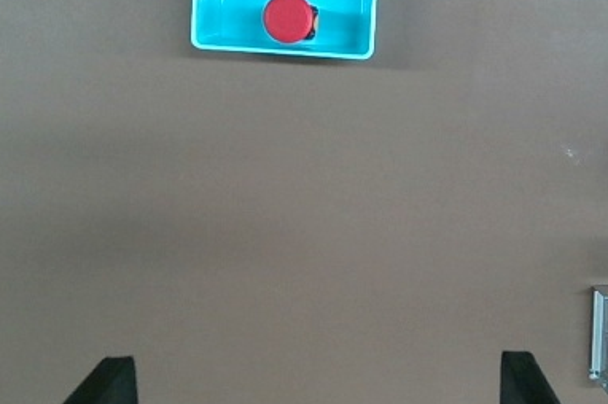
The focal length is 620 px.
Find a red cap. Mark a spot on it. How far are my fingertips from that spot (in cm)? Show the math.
Where the fingertips would meet: at (322, 368), depth ~ 16.4 cm
Red cap: at (287, 13), depth ~ 47.5 cm
Forward = object depth - fingertip depth = 47.5 - 16.4 = 31.1 cm
Right of the fingertips ~ -4.7 cm
Down from the fingertips ~ -15.6 cm
Total distance = sqrt(forward**2 + right**2 + down**2) = sqrt(31.1**2 + (-4.7)**2 + (-15.6)**2) = 35.1 cm
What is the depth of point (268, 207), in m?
0.577
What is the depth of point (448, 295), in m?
0.595
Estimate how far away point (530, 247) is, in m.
0.591
